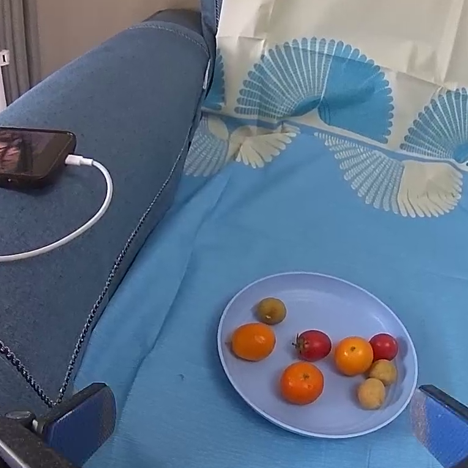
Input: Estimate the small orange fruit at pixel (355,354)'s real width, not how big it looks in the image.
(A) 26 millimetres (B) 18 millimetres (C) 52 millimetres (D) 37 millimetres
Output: D
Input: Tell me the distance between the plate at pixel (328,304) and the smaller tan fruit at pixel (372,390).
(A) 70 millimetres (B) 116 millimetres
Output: B
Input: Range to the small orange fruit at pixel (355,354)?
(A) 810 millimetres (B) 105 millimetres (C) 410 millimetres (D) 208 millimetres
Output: C
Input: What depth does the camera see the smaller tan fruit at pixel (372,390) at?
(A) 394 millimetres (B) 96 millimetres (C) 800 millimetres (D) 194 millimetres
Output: A
